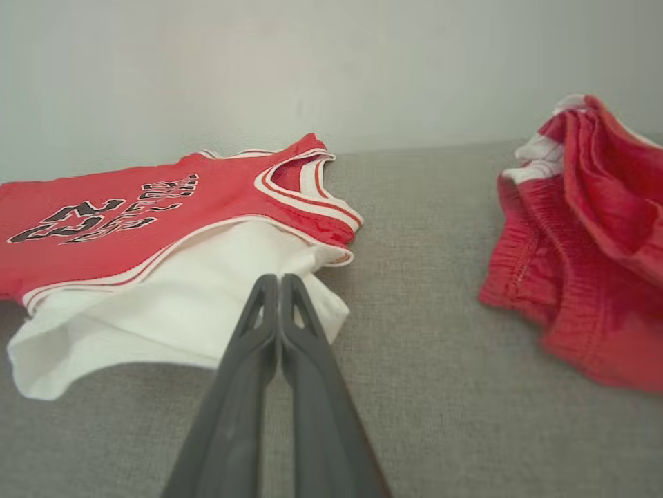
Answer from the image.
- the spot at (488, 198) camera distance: 25 cm
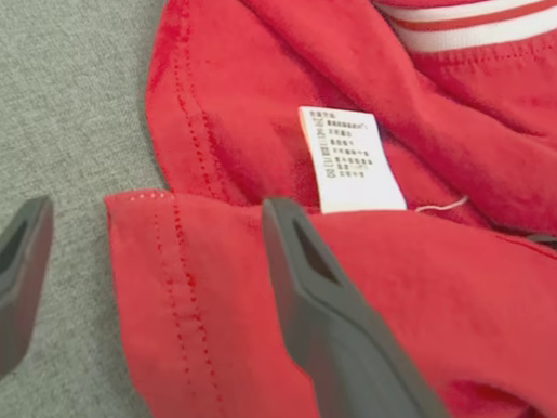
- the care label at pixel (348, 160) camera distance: 14 cm
